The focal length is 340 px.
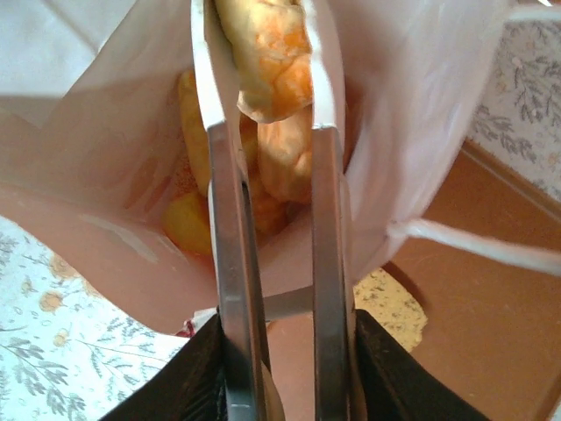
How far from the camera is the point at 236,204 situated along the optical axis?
8.5 cm

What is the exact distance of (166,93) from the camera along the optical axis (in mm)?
222

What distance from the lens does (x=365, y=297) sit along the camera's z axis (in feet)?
1.045

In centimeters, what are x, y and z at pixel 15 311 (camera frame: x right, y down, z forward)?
(-26.0, 9.5, 32.9)

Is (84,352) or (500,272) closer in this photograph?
(84,352)

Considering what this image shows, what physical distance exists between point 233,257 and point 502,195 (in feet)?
1.237

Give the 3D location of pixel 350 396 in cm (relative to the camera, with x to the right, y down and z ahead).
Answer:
(1.6, 4.2, 7.7)

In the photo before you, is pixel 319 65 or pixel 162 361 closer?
pixel 319 65

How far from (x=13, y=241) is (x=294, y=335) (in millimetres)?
296

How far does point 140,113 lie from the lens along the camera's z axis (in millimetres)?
208

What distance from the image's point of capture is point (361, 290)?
1.048ft

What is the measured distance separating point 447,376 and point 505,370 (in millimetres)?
60

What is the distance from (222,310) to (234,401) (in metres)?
0.020

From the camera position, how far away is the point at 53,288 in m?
0.334

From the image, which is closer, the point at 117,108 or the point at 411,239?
the point at 117,108

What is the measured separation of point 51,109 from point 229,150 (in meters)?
0.104

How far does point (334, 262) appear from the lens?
0.265ft

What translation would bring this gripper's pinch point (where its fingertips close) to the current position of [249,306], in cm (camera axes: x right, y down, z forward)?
(-1.0, -1.0, -1.5)

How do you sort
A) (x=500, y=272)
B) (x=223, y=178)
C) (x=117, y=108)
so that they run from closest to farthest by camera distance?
(x=223, y=178)
(x=117, y=108)
(x=500, y=272)

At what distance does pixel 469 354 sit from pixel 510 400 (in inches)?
2.25

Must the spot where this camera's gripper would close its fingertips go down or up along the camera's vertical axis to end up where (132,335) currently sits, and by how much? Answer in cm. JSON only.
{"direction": "down", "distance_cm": 8.6}

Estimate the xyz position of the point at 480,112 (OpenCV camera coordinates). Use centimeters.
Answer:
(22.6, -11.5, 38.4)

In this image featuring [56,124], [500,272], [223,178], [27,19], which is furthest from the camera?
[500,272]

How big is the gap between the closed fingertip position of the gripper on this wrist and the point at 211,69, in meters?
0.078

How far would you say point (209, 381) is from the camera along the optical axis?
70 mm

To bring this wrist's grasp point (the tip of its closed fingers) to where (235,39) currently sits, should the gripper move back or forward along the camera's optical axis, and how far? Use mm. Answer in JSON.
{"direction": "forward", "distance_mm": 28}

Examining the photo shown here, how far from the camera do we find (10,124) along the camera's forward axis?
0.419 feet
